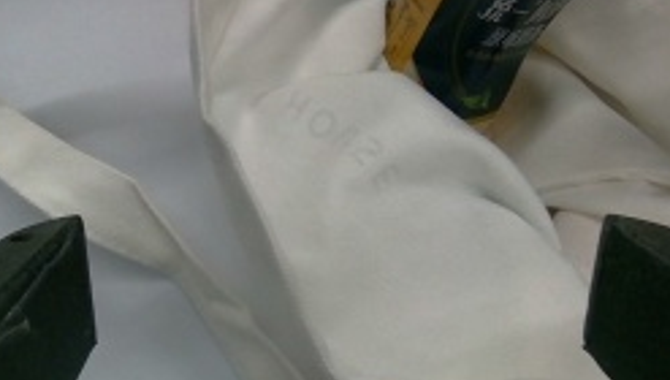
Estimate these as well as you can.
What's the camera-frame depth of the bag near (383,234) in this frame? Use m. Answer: 0.171
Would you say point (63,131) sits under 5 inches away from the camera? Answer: No
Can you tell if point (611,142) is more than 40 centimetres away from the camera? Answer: No
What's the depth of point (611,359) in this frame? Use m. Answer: 0.090
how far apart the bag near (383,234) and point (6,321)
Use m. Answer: 0.116
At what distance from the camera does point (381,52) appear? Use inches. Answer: 8.4
